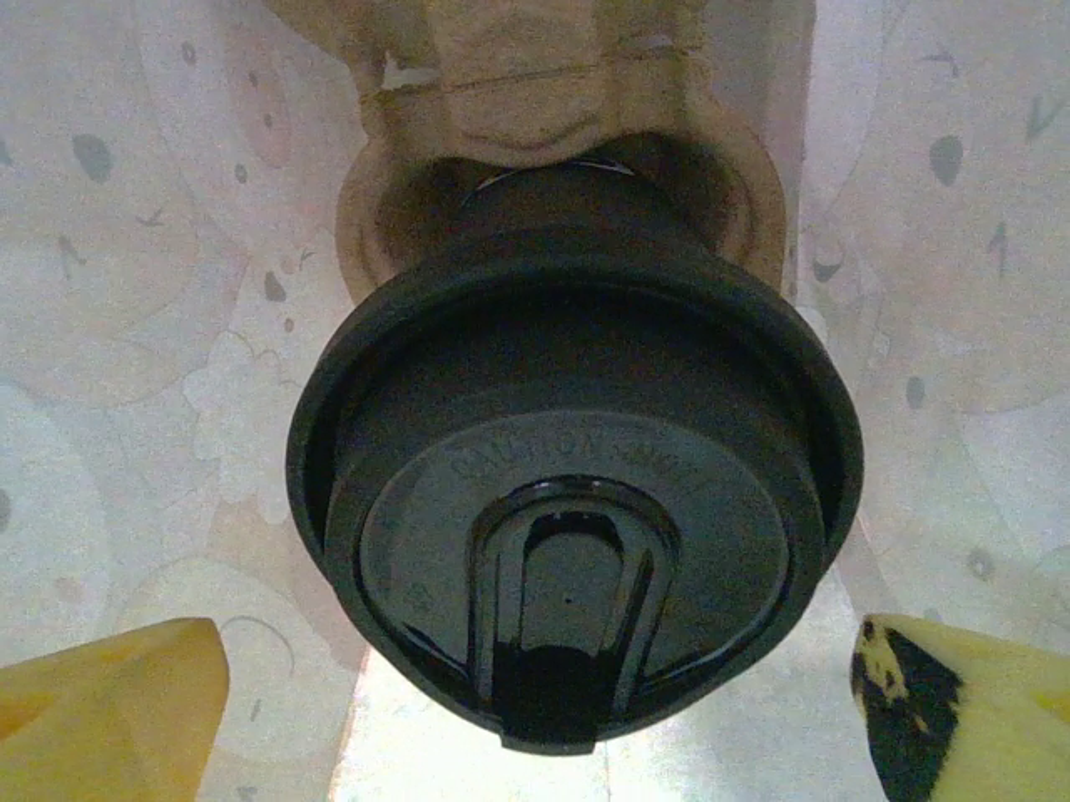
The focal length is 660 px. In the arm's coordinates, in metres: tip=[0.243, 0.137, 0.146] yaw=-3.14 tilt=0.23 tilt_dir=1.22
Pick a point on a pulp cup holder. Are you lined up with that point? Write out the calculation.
Pulp cup holder: pixel (552, 117)
Where the gripper would land: (541, 607)
Gap right in the picture ≈ -0.003 m
Gap up in the picture ≈ 0.047 m
Picture right, in the arm's axes = (cos(yaw), sin(yaw)) = (cos(-3.14), sin(-3.14)) = (-1.000, -0.002)
Picture up, in the arm's axes = (-sin(yaw), cos(yaw)) = (0.002, -1.000)
Move = gap right × picture right + gap up × picture up = -0.003 × (-1.000, -0.002) + 0.047 × (0.002, -1.000) = (0.003, -0.047) m
New position = tip + move = (0.243, 0.137) + (0.003, -0.047) = (0.246, 0.090) m
Length of the move = √(0.003² + (-0.047)²) = 0.047 m
Lined up (within 0.02 m)? 0.047 ≥ 0.02, so no
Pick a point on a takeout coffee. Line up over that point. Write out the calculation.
Takeout coffee: pixel (572, 502)
Where the gripper would land: (541, 607)
Gap right in the picture ≈ 0.004 m
Gap up in the picture ≈ 0.022 m
Picture right, in the arm's axes = (cos(yaw), sin(yaw)) = (cos(-3.14), sin(-3.14)) = (-1.000, -0.002)
Picture up, in the arm's axes = (-sin(yaw), cos(yaw)) = (0.002, -1.000)
Move = gap right × picture right + gap up × picture up = 0.004 × (-1.000, -0.002) + 0.022 × (0.002, -1.000) = (-0.004, -0.022) m
New position = tip + move = (0.243, 0.137) + (-0.004, -0.022) = (0.239, 0.115) m
Length of the move = √((-0.004)² + (-0.022)²) = 0.022 m
Lined up already (within 0.02 m)? 0.022 ≥ 0.02, so no
